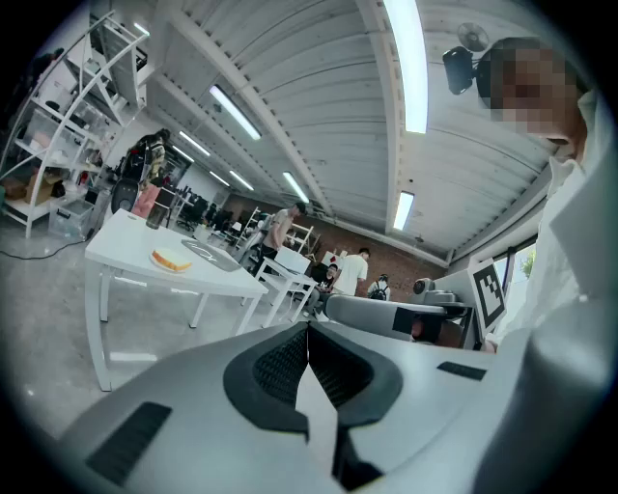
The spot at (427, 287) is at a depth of 0.14m.
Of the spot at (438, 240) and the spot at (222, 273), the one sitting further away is the spot at (438, 240).
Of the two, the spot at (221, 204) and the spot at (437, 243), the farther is the spot at (221, 204).
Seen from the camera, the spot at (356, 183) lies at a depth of 2.94m.
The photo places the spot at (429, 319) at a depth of 0.10m.
